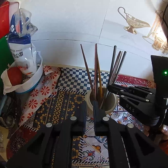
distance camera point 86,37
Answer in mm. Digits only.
248

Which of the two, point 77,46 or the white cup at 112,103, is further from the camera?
point 77,46

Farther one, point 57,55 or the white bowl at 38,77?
point 57,55

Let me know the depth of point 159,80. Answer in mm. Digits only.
77

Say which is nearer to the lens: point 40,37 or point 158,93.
point 158,93

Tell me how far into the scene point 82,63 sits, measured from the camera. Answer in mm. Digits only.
344

